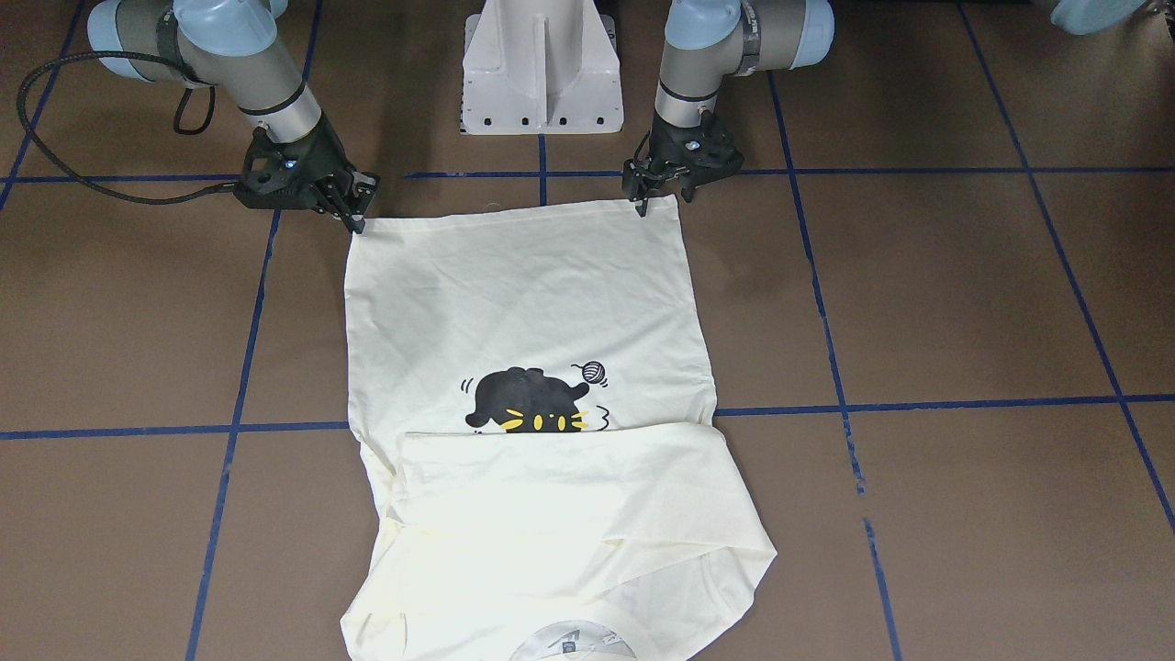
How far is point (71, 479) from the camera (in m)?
0.776
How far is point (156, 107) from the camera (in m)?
1.016
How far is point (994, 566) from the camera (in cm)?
78.2
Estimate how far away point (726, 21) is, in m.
0.680
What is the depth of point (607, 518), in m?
0.777
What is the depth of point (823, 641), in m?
0.736
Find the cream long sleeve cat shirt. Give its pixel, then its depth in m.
(553, 475), 0.798 m
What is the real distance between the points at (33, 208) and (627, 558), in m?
0.984
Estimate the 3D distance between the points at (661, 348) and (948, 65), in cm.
79.0
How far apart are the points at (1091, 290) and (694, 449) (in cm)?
68.6
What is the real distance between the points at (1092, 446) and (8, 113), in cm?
166.9
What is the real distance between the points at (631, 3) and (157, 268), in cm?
91.1
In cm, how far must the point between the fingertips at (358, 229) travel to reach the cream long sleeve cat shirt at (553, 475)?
42.6
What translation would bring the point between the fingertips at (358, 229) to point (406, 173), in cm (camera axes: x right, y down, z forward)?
3.1, -10.6, 12.0
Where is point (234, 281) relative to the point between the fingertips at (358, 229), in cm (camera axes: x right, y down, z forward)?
-18.4, 6.9, 2.6
